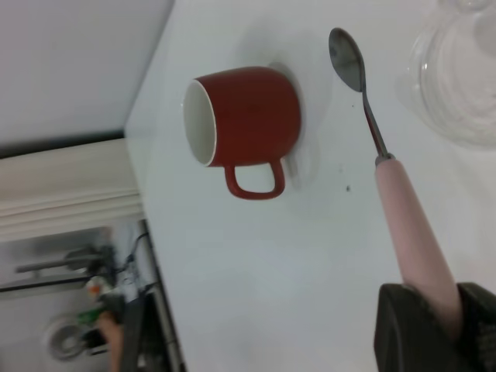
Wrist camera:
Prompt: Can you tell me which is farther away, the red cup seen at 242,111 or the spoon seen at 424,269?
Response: The red cup

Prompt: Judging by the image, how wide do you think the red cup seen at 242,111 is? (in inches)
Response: 4.2 inches

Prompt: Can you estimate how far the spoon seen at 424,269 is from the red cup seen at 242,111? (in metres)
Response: 0.292 metres

